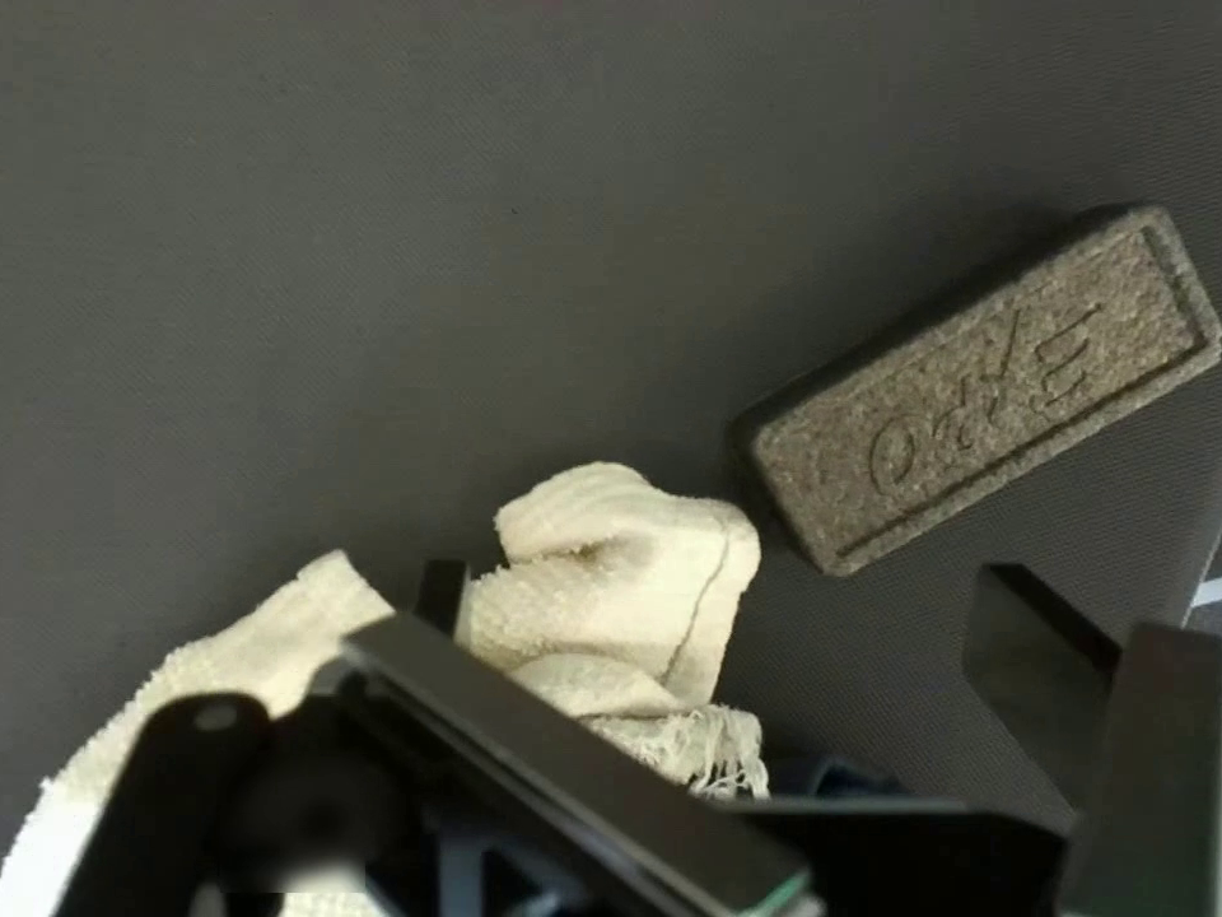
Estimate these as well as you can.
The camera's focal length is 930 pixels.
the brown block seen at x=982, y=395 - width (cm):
5.0
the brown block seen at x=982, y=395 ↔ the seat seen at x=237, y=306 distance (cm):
20.4
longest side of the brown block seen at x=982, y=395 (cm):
13.0
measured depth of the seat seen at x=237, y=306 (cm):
25.1
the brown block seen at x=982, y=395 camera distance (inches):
10.1
